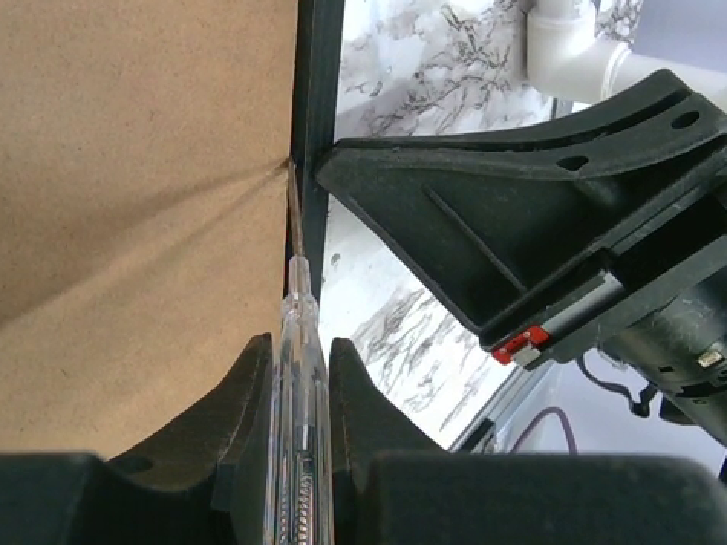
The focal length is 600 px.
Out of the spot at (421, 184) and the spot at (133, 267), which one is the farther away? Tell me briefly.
The spot at (421, 184).

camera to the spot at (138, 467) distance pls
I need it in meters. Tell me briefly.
Somewhere near 0.069 m.

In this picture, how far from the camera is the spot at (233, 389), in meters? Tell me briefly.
The spot at (233, 389) sits about 0.105 m away.

